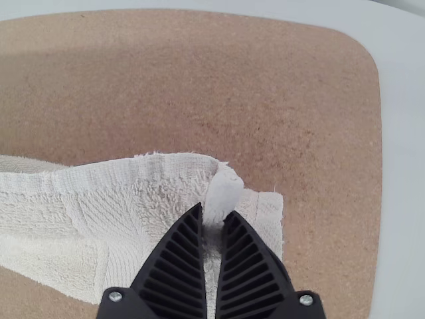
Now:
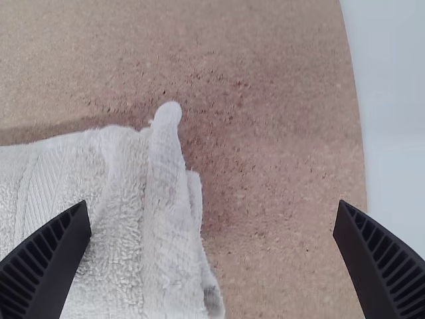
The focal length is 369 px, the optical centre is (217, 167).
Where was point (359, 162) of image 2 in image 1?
[378, 194]
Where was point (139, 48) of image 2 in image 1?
[242, 94]
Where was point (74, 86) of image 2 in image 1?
[190, 109]
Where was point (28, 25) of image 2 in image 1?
[149, 51]
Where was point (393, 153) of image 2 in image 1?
[401, 192]
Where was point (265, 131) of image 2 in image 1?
[322, 165]
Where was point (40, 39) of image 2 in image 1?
[161, 66]
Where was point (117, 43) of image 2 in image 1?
[226, 86]
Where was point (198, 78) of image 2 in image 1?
[282, 123]
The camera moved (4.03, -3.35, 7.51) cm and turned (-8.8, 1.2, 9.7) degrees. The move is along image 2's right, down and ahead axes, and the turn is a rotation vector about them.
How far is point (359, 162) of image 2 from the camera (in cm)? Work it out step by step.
Same point in image 1: (378, 194)
Lens distortion: too large to triangulate
Depth by eye ~ 16.0 cm
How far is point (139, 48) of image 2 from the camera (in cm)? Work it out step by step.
Same point in image 1: (242, 94)
Lens distortion: too large to triangulate
Depth by eye ~ 17.5 cm
